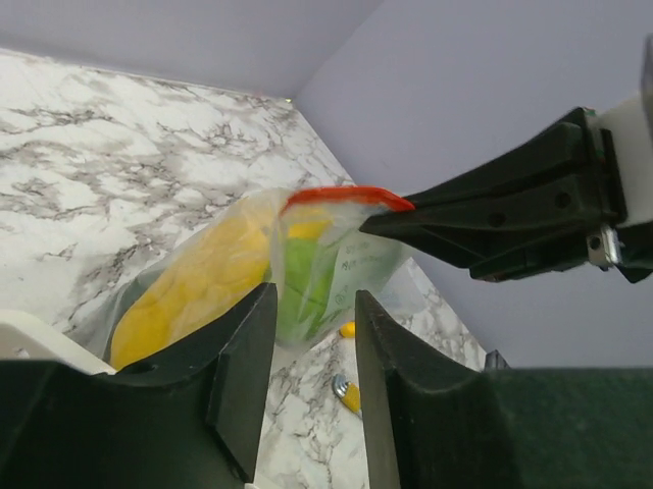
In this image, the depth of point x=259, y=182 is roughly 0.59 metres.
In camera coordinates, point x=505, y=468 has a depth of 0.03 metres.
Relative to the camera, point x=547, y=88 sits at a depth of 0.75 metres.
